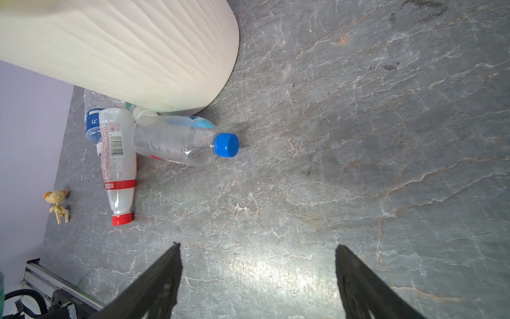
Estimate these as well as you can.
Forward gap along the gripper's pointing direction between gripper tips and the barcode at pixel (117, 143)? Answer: 24.5 cm
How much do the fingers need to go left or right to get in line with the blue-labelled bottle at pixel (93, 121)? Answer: left by 32.7 cm
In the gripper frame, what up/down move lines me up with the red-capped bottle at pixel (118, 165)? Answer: down by 7.8 cm
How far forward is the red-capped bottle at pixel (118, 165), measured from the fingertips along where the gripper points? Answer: 22.4 cm
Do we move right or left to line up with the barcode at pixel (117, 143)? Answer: left
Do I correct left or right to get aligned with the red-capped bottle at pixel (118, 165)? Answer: left
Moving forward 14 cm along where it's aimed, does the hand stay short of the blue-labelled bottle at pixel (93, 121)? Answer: yes
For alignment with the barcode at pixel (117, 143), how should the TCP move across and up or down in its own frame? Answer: left by 25.7 cm, then down by 4.7 cm
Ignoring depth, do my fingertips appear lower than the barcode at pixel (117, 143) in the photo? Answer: yes
